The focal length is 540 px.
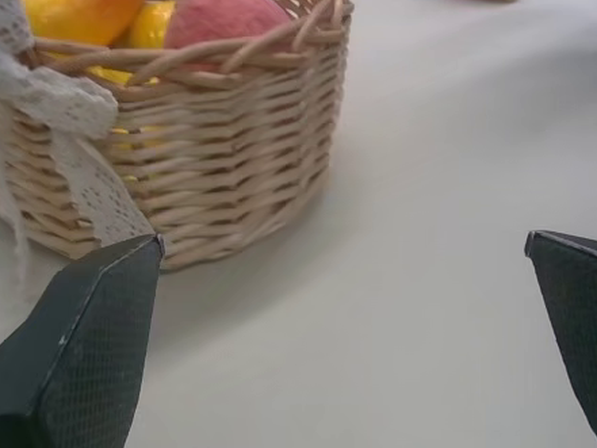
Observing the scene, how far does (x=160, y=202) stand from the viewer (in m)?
0.188

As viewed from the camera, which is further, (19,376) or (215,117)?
(215,117)

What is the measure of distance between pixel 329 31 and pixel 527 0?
0.412 meters

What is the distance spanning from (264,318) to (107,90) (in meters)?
0.108

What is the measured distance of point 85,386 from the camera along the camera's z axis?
6.7cm

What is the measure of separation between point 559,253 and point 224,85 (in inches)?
4.30

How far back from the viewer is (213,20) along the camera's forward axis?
0.678ft

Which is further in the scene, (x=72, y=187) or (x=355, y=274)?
(x=355, y=274)

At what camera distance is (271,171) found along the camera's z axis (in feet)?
0.694

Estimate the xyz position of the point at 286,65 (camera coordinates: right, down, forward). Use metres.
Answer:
(-0.004, -0.054, 0.179)

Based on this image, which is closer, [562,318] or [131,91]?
[562,318]

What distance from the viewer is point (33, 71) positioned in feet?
0.479

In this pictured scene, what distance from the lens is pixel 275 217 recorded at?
23.3 centimetres

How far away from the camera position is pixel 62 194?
0.185 m

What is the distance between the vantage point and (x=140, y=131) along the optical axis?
16.8 cm

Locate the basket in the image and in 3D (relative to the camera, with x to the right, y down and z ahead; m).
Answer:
(191, 157), at (-0.037, -0.023, 0.183)

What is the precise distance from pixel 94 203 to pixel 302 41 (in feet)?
0.293

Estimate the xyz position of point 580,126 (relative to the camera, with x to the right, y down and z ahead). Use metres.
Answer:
(0.182, -0.063, 0.347)
